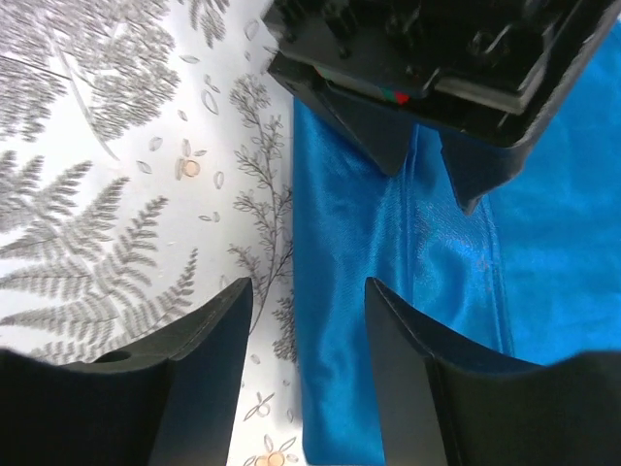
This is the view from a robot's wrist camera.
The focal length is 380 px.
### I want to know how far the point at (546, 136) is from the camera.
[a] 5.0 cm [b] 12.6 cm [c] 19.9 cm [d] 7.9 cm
c

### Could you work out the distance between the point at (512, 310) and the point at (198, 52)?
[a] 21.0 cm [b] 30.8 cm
a

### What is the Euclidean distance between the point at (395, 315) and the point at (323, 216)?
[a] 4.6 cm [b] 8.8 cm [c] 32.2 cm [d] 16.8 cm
b

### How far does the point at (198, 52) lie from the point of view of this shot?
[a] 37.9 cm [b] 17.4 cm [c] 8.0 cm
b

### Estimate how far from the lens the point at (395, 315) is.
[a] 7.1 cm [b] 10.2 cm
b

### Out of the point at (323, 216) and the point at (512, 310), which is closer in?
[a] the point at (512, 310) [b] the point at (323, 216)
b

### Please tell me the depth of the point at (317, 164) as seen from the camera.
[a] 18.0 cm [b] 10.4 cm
a

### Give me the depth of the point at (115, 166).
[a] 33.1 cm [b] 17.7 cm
b

